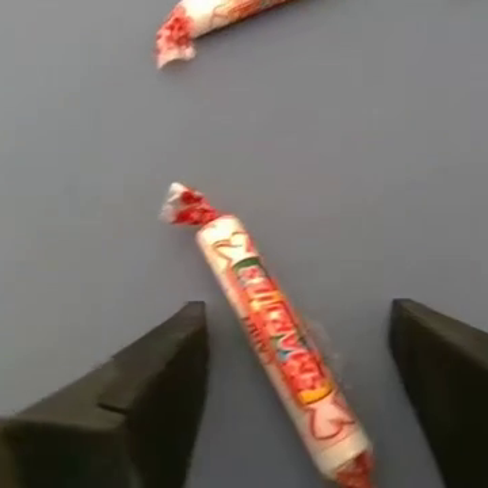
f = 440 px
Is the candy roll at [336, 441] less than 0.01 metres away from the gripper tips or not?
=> No
